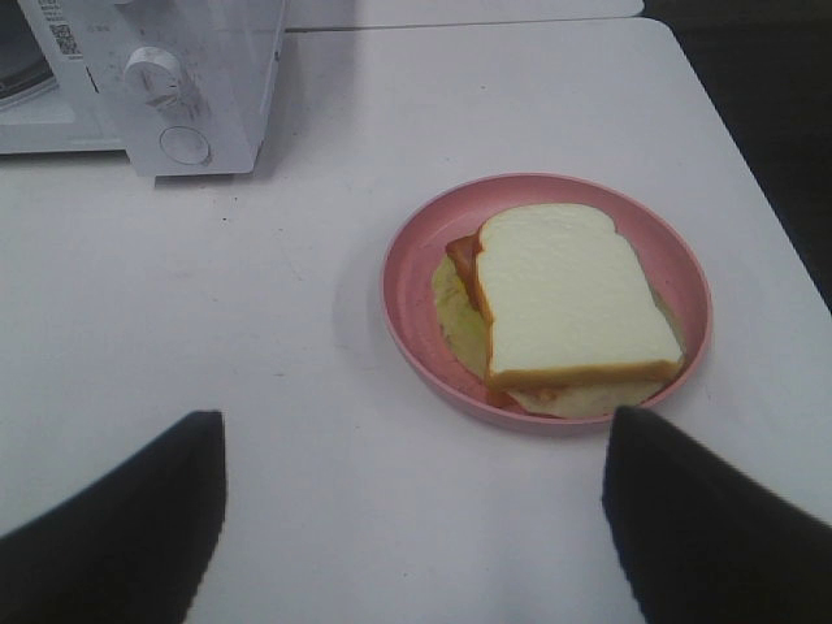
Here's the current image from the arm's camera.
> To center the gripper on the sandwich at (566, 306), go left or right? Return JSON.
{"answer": "right"}
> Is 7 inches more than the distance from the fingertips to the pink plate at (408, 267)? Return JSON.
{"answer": false}
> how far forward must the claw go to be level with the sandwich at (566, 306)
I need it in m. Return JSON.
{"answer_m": 0.252}
